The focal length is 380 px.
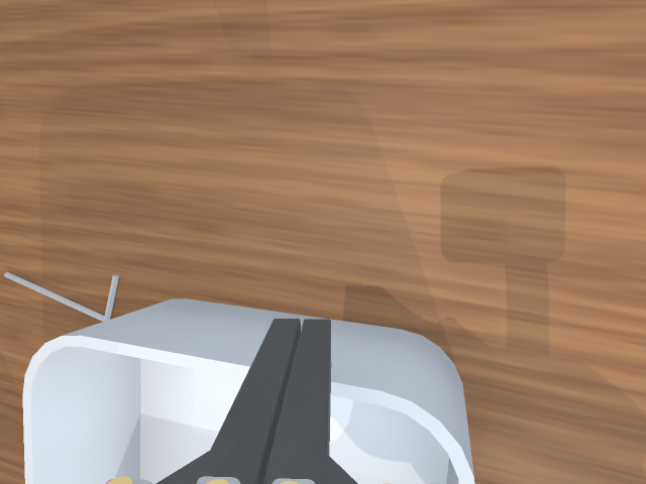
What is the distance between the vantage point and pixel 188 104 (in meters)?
0.196

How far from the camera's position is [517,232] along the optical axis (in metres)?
0.154

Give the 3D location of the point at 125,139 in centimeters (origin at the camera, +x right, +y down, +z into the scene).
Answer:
(-10.7, -5.6, 21.0)

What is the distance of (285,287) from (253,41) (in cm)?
12.0

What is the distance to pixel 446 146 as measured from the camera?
16.0 centimetres

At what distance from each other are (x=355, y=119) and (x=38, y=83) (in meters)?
0.189

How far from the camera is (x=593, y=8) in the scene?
0.139 meters

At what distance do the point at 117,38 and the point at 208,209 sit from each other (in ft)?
0.342

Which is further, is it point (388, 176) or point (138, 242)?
point (138, 242)

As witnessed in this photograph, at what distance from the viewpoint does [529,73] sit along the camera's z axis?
148 mm

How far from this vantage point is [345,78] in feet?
0.560

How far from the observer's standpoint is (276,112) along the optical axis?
0.182 meters

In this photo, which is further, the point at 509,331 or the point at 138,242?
the point at 138,242

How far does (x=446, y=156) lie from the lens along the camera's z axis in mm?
160

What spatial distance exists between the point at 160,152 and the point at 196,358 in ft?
0.393

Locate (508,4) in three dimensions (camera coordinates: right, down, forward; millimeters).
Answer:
(75, -96, 148)
